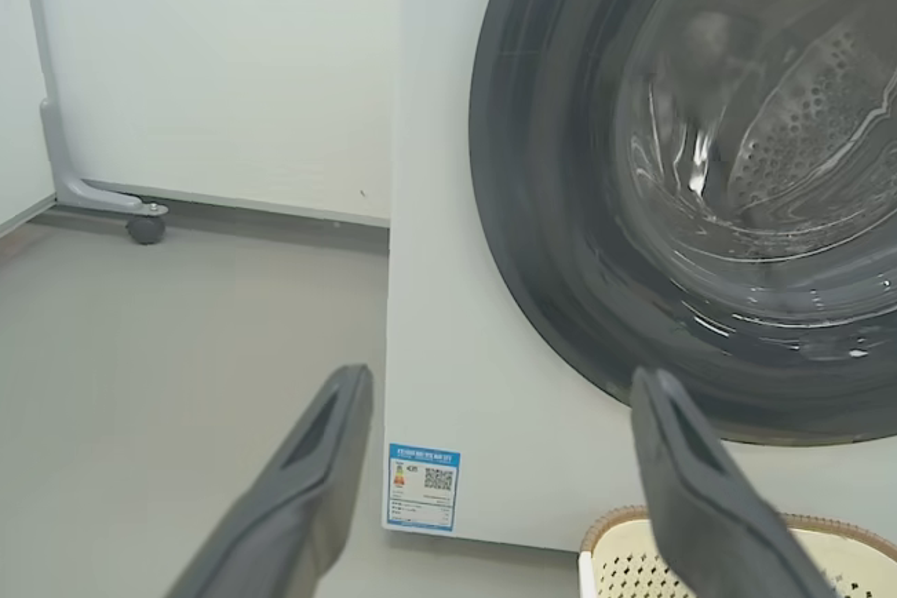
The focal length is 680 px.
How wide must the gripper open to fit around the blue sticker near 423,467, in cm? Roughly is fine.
6 centimeters.
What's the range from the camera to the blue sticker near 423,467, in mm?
614 millimeters.
